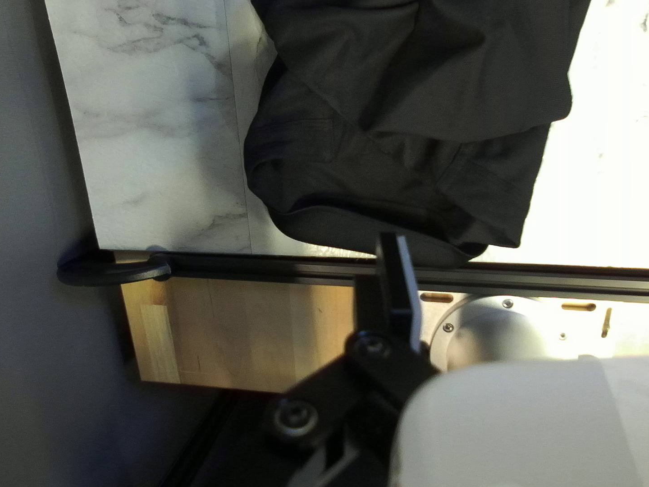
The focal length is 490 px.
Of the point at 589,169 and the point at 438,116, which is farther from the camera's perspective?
the point at 589,169

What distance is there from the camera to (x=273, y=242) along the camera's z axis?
17.51 inches

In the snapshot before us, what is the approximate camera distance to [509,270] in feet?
1.349

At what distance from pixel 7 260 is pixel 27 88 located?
148 mm

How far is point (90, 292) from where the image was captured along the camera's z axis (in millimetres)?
511

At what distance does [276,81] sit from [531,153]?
0.190 metres

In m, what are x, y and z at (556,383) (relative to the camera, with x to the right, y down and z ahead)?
(0.035, 0.021, 0.072)

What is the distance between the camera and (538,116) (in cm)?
33.8

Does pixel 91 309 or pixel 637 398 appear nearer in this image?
pixel 637 398

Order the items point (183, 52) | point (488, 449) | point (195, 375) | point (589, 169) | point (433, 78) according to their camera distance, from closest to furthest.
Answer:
point (488, 449) → point (433, 78) → point (589, 169) → point (183, 52) → point (195, 375)

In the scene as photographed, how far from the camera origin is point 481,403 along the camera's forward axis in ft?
0.229

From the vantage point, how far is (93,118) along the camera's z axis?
438 mm

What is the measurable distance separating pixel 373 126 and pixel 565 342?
0.257 metres

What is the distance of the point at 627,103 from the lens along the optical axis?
0.347m

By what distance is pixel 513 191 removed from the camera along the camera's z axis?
0.347 meters

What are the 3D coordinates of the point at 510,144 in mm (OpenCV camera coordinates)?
(134, -71, 348)

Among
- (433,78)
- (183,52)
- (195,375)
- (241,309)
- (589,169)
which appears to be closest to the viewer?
(433,78)

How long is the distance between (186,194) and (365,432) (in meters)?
0.377

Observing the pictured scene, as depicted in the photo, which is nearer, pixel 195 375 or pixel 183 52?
pixel 183 52

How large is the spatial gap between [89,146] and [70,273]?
0.117m

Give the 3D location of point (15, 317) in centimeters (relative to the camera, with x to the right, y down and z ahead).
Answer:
(-26.5, 6.4, 42.3)

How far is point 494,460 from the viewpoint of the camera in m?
0.063

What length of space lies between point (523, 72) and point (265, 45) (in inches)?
7.61
